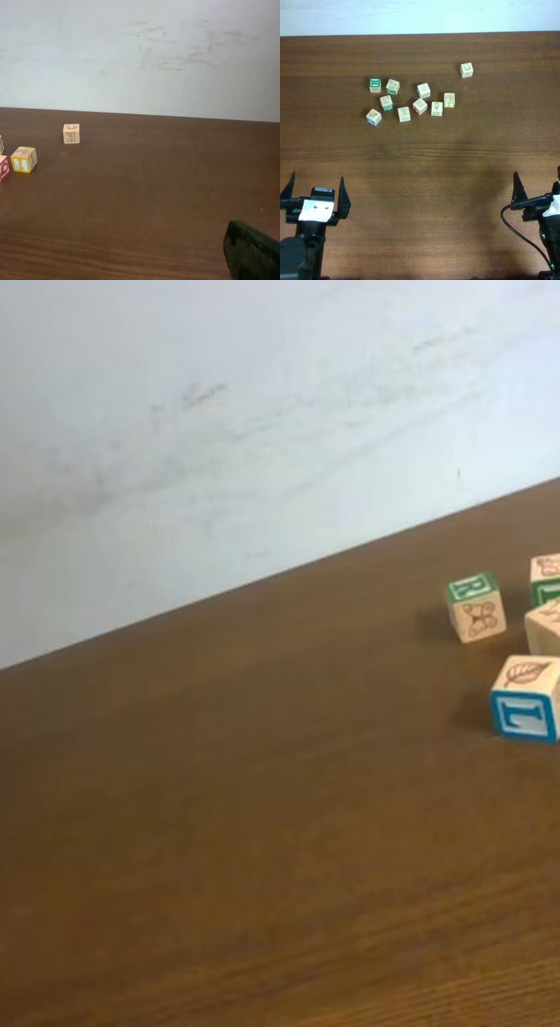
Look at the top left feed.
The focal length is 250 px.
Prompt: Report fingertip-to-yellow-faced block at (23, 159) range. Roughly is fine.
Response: approx. 0.33 m

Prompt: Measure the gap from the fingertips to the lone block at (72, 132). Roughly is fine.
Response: approx. 0.40 m

